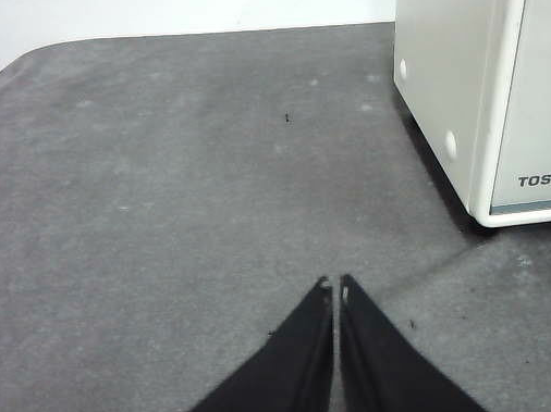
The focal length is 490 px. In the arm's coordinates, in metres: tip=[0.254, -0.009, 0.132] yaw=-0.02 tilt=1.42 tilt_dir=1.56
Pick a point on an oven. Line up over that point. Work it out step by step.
Oven: pixel (461, 74)
Where the gripper would land: below the picture
Gap right in the picture ≈ 0.068 m
Gap up in the picture ≈ 0.162 m
Picture right, in the arm's axes = (cos(yaw), sin(yaw)) = (cos(-0.02), sin(-0.02)) = (1.000, -0.020)
Picture up, in the arm's axes = (-sin(yaw), cos(yaw)) = (0.020, 1.000)
Move = gap right × picture right + gap up × picture up = 0.068 × (1.000, -0.020) + 0.162 × (0.020, 1.000) = (0.071, 0.161) m
New position = tip + move = (0.254, -0.009) + (0.071, 0.161) = (0.325, 0.152) m
Distance to move = √(0.071² + 0.161²) = 0.176 m
Lined up before the move (within 0.02 m)? 0.176 ≥ 0.02, so no
